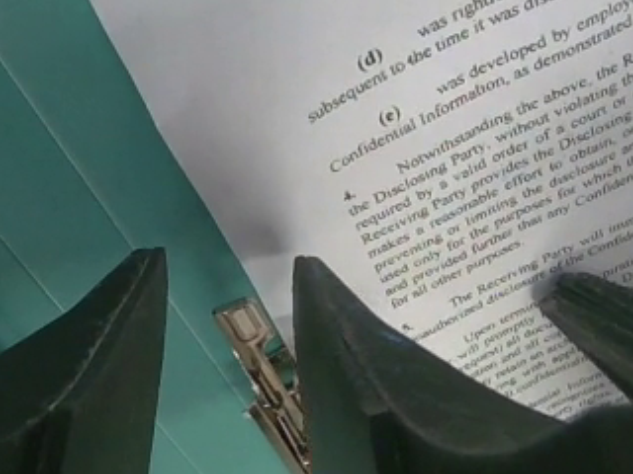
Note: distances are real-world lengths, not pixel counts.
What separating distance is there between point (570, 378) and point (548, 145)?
7.5 cm

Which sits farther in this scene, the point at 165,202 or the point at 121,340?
the point at 165,202

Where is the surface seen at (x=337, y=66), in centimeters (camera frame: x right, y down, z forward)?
(0.4, -3.2, 14.2)

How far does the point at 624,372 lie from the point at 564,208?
3.7 centimetres

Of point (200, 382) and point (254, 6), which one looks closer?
point (254, 6)

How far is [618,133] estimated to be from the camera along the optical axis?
16.7cm

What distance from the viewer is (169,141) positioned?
14.4 cm

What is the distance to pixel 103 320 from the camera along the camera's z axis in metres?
0.103

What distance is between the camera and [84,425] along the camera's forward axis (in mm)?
69

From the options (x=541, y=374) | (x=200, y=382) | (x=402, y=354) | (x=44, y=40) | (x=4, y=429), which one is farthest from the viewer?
(x=541, y=374)

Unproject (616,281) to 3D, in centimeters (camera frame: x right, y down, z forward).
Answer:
(7.1, 1.0, 19.5)

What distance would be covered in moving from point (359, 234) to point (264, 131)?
0.034 m

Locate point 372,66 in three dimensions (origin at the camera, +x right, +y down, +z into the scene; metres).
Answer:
(0.010, -0.032, 0.144)

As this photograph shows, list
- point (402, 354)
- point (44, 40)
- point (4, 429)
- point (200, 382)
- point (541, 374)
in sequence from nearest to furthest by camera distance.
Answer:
point (4, 429), point (402, 354), point (44, 40), point (200, 382), point (541, 374)

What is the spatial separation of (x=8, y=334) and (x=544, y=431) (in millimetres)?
126

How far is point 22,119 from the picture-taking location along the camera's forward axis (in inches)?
5.30

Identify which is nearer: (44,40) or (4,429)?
(4,429)

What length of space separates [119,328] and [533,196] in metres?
0.103

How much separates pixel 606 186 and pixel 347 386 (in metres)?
0.109

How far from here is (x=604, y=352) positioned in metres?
0.174

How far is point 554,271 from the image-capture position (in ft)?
0.616

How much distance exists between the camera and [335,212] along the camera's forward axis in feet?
0.531

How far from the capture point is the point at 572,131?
164 mm
